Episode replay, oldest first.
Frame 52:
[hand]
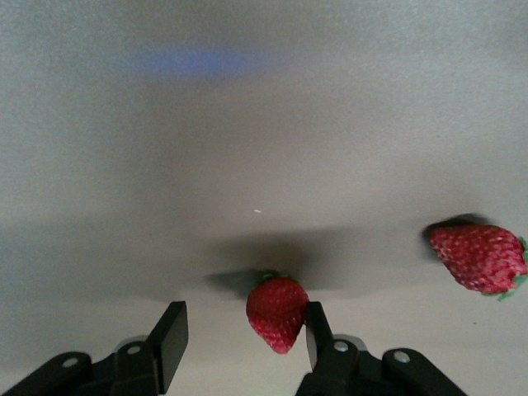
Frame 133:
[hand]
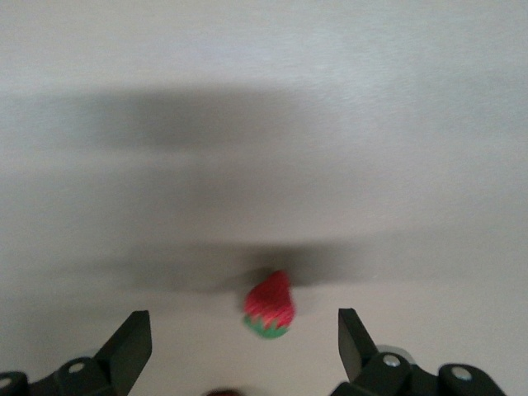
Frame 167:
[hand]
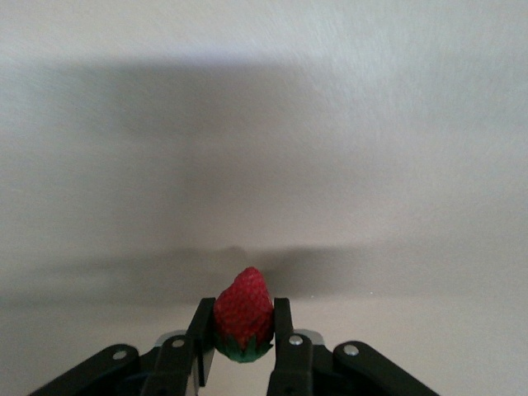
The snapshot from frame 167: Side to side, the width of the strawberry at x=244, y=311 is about 26 millimetres.
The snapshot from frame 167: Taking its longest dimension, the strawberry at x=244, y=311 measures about 39 millimetres.
